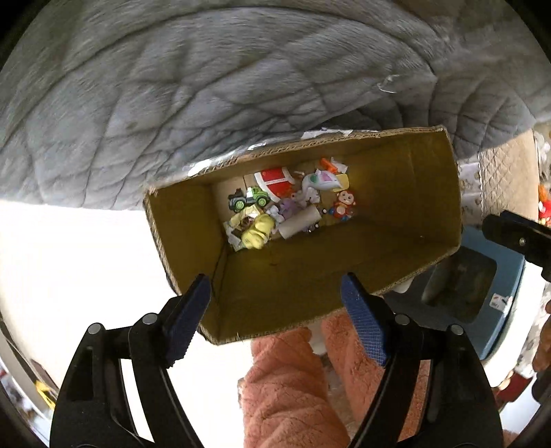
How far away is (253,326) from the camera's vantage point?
0.736ft

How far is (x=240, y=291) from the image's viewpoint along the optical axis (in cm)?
32.1

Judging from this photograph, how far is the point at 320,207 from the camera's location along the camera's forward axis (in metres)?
0.556

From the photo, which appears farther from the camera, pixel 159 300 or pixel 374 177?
pixel 159 300

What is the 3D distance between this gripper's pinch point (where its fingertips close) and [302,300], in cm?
15.0

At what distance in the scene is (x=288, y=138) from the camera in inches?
7.39

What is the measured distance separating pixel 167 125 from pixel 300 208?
0.455 meters

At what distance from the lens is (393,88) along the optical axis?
0.328 ft

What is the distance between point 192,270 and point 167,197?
91 mm

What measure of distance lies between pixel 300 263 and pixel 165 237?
0.849ft

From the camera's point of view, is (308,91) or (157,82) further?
(308,91)

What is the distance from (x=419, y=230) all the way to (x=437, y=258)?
10.8 centimetres

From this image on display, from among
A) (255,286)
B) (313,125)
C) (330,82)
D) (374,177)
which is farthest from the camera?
(374,177)

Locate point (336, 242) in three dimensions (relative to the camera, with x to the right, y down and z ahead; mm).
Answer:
(126, 39, 437)

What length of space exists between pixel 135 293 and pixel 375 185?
2.492 ft

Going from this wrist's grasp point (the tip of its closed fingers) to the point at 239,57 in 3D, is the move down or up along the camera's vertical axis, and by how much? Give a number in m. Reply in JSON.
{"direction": "up", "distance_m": 0.106}

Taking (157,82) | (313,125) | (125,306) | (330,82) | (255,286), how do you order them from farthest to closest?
(125,306), (255,286), (313,125), (330,82), (157,82)

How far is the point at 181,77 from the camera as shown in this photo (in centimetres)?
7.1

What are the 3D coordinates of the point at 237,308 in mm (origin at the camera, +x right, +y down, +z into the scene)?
(-55, 117, 271)

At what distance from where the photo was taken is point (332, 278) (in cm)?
29.6

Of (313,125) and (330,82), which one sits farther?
(313,125)

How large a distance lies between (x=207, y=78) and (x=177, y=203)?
7.71 inches

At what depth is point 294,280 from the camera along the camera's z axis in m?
0.324

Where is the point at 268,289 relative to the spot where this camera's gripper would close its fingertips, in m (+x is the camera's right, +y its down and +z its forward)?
(-0.014, 0.065, 0.182)

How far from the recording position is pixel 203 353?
0.612 m

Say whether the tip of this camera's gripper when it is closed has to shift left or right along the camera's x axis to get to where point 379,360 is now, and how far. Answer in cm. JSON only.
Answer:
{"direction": "right", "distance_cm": 3.8}

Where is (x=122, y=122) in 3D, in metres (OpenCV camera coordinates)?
(-0.085, -0.056, 0.083)
